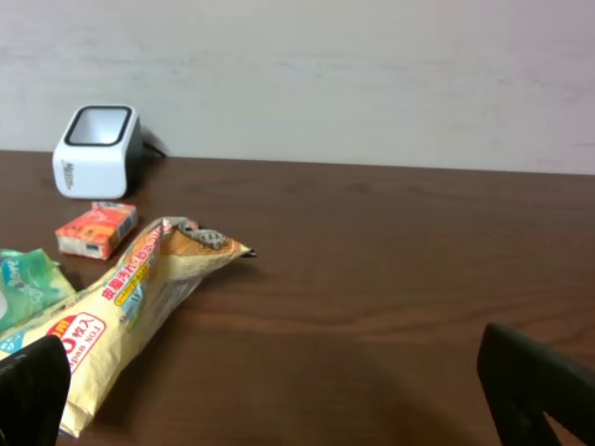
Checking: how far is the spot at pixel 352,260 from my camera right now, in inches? 16.0 inches.
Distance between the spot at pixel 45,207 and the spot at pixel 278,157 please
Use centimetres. 32.2 centimetres.
